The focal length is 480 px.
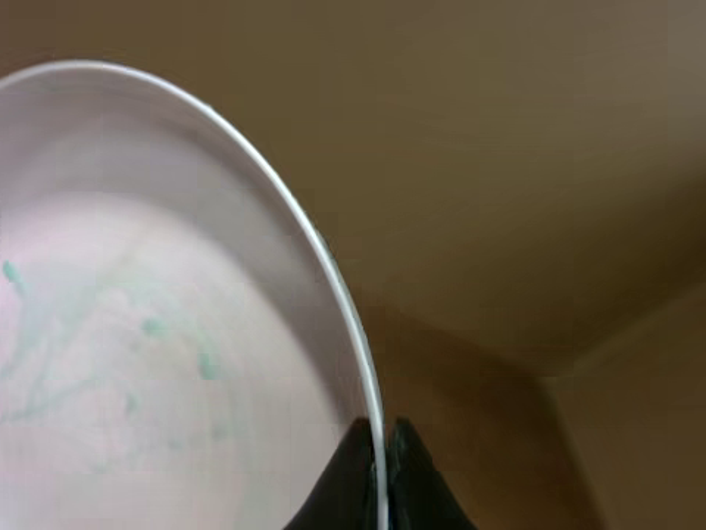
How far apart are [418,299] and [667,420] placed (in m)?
0.404

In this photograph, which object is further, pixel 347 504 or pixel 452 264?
pixel 452 264

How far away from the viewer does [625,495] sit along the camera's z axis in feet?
2.199

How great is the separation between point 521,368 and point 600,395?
0.141m

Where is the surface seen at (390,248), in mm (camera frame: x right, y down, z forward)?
(52, -23, 639)

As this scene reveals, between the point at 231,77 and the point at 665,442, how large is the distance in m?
0.742

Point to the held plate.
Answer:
(137,339)

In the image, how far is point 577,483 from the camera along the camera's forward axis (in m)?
0.720

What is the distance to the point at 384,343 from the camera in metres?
0.642

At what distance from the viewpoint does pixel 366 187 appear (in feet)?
1.864

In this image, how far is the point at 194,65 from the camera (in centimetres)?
45.9

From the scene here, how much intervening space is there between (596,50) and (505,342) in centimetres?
48.8

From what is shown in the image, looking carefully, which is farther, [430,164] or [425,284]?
[425,284]

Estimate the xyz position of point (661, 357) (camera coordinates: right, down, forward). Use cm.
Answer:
(47.9, 14.3, 70.9)

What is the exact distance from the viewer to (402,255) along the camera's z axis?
25.57 inches

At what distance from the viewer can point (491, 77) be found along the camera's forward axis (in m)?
0.485

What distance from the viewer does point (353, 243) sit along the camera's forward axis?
62.8 centimetres

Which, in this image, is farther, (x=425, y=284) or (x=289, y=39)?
(x=425, y=284)
